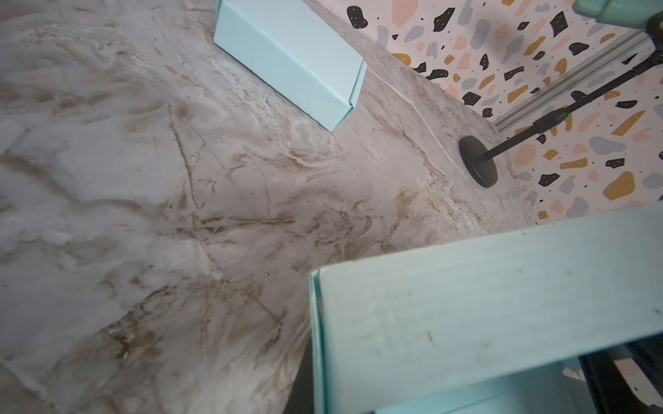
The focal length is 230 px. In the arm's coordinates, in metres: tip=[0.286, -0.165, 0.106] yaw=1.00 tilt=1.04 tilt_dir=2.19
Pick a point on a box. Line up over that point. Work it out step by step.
Box: pixel (272, 35)
Going straight down, the gripper lands at: (252, 348)
Offset right in the picture: about -0.030 m (measured in the arm's xy plane; from this camera angle, the point appears right of the landing spot)
Offset up in the picture: about 0.254 m
Picture right, in the arm's axes = (cos(yaw), sin(yaw)) = (cos(1.00), sin(1.00)) = (0.540, 0.841)
Picture up, in the arm's axes = (-sin(yaw), cos(yaw)) = (-0.841, 0.540)
Move = offset right * picture right + offset up * picture up = -0.030 * (0.540, 0.841) + 0.254 * (-0.841, 0.540) = (-0.230, 0.112) m
New position = tip + move = (0.286, -0.165) + (-0.230, 0.112) = (0.056, -0.053) m
Length of the move = sqrt((-0.230)^2 + 0.112^2) = 0.256 m
Lined up to begin with (within 0.02 m)? 0.256 >= 0.02, so no
